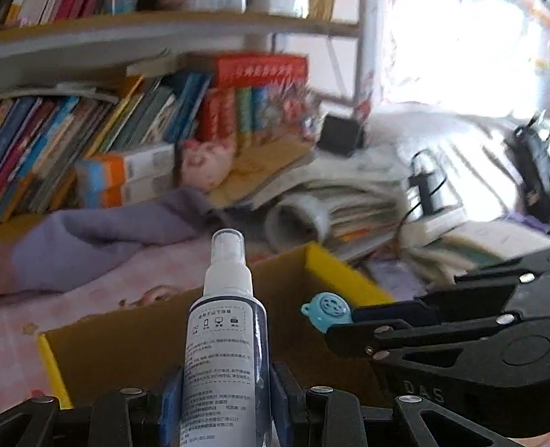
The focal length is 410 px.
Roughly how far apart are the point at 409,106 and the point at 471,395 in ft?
4.67

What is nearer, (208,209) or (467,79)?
(208,209)

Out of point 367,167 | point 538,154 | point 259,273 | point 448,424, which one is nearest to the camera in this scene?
point 448,424

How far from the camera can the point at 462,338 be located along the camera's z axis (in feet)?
0.45

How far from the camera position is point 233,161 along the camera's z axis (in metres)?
0.69

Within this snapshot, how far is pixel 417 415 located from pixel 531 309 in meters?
0.08

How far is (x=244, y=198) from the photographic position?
2.044 ft

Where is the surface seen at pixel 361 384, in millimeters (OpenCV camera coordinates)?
(81, 143, 341)

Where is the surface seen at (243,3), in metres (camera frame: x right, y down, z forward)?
(-0.038, -0.337, 0.554)

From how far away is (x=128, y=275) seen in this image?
50.6 centimetres

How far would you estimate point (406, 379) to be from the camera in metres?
0.14

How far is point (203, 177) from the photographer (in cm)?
62.1

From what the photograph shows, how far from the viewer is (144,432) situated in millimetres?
89

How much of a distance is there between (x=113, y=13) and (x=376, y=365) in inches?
22.50

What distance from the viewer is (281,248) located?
57.6 cm

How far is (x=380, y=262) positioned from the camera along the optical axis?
1.846 ft

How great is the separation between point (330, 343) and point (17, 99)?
548 mm

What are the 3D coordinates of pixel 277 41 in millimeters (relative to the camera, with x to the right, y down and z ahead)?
(17, -453, 941)

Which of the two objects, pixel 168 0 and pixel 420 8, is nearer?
pixel 168 0

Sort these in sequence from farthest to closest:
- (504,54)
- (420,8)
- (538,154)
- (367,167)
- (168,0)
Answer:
(504,54) > (538,154) > (420,8) > (367,167) > (168,0)

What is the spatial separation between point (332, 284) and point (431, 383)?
0.22 meters

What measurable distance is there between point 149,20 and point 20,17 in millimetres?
189

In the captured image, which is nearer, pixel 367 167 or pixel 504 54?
pixel 367 167
